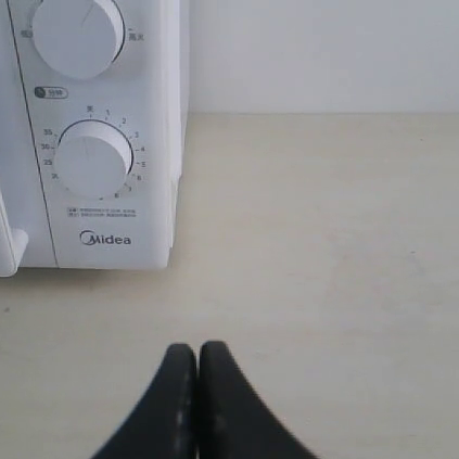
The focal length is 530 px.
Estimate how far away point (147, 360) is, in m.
0.332
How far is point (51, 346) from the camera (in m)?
0.342
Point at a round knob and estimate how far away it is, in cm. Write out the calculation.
Location: (77, 33)
Endpoints: (34, 39), (123, 39)
Size in pixels = 123 − 34 = 89 px
Physical size ≈ 4.5 cm
Distance = focal length × physical size ÷ size in pixels = 530 × 4.5 ÷ 89 = 26.8 cm
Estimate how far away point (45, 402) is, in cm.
30.7
